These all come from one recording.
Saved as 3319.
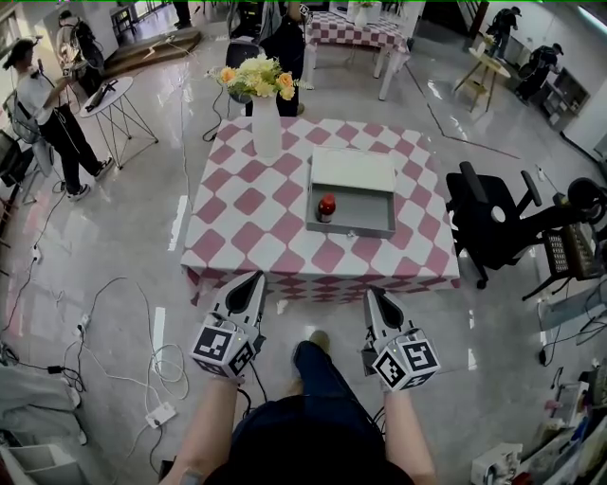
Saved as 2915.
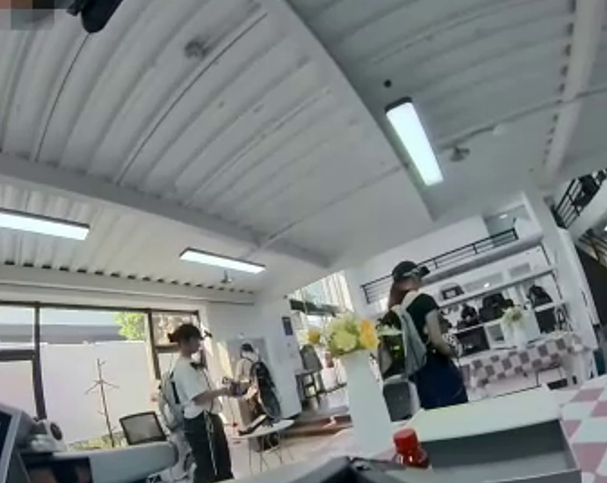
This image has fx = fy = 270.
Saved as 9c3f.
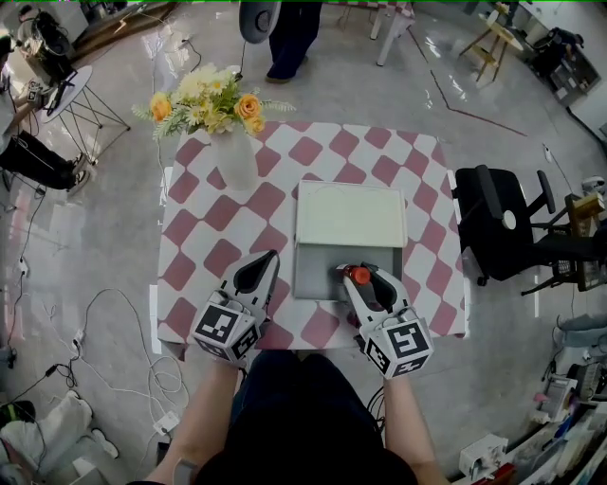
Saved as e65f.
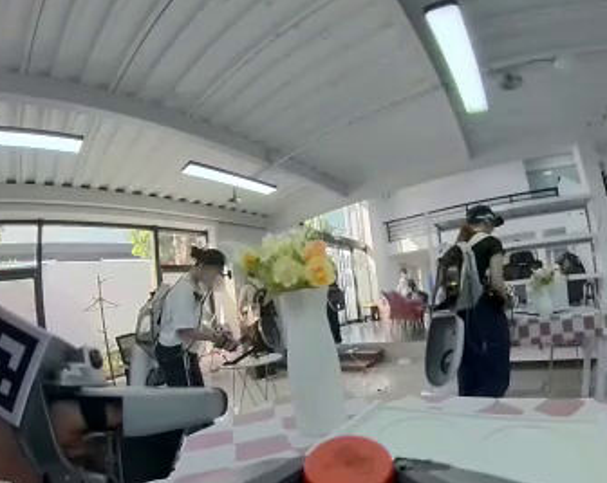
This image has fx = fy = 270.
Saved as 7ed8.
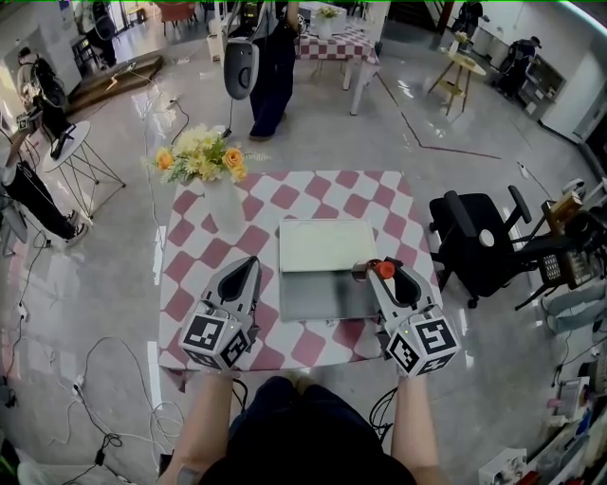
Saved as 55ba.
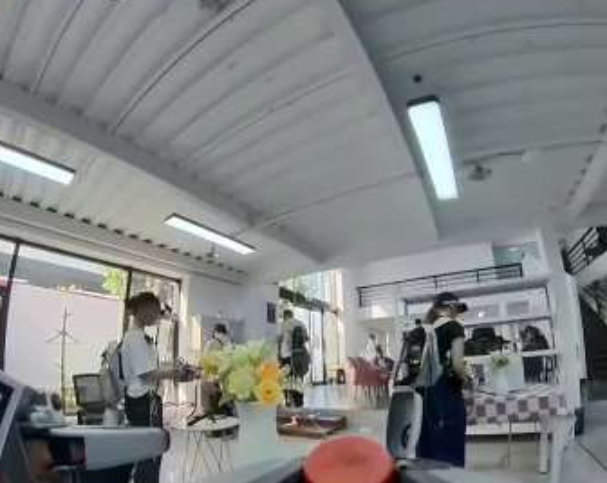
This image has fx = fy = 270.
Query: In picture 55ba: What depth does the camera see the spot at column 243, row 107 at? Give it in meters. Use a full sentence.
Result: The spot at column 243, row 107 lies at roughly 2.14 m from the camera.
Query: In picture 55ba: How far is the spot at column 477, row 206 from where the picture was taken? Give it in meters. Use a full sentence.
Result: Measured from the camera, the spot at column 477, row 206 is 3.15 m away.
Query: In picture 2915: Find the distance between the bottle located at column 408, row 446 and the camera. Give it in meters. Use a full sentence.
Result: The camera sees the bottle located at column 408, row 446 at a depth of 0.25 m.
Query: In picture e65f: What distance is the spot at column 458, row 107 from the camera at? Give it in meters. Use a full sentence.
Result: The estimated depth of the spot at column 458, row 107 from the camera is 2.56 m.
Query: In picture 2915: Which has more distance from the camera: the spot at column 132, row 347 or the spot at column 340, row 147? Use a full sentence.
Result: Looking at the spot at column 340, row 147 and the spot at column 132, row 347, the one further back is the spot at column 132, row 347.
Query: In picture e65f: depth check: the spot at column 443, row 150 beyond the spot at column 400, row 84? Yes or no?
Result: yes
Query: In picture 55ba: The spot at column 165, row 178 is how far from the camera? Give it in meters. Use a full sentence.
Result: The camera is separated from the spot at column 165, row 178 by 2.60 m.
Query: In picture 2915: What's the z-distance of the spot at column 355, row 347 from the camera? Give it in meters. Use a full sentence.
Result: The spot at column 355, row 347 sits 0.58 m from the camera.
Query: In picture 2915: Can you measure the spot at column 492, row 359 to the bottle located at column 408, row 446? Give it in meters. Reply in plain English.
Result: Straight-line distance, the spot at column 492, row 359 to the bottle located at column 408, row 446: 1.95 m.
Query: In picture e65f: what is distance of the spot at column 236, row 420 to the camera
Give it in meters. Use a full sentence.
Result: Relative to the camera, the spot at column 236, row 420 sits at a depth of 0.47 m.
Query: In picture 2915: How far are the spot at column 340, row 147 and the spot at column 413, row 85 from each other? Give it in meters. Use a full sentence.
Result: Measured in 3D, the distance from the spot at column 340, row 147 to the spot at column 413, row 85 is 0.85 m.
